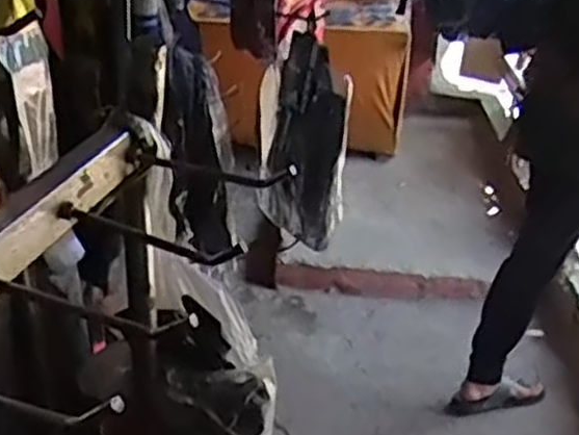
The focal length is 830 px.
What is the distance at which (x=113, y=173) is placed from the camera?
0.478 m

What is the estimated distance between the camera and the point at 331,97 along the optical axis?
75.6cm

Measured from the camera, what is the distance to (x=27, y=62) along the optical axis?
0.524 m

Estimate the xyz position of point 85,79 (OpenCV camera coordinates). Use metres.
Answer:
(-0.166, -0.112, 0.673)

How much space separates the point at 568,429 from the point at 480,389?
0.882 ft

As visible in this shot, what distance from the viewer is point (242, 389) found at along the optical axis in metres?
0.590

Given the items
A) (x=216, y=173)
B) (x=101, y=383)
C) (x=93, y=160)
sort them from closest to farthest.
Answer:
1. (x=93, y=160)
2. (x=101, y=383)
3. (x=216, y=173)

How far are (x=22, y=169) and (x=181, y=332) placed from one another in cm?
15.4

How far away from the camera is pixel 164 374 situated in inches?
22.61

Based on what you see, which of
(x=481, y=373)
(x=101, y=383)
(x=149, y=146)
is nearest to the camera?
(x=149, y=146)

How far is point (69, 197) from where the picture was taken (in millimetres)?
425

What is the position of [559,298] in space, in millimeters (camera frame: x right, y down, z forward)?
(772, 231, 2395)

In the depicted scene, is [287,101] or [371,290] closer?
[287,101]

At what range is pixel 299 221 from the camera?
2.688ft

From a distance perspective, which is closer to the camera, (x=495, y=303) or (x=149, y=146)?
(x=149, y=146)

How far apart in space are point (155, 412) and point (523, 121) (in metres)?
1.813

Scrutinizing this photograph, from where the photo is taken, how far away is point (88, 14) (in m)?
0.643

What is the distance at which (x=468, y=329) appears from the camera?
2395mm

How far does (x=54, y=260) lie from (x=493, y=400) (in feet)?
6.554

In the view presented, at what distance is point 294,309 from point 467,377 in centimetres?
71.9

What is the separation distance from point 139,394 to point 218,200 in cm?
23.8

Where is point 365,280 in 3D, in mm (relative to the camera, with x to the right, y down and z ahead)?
(261, 218, 2871)
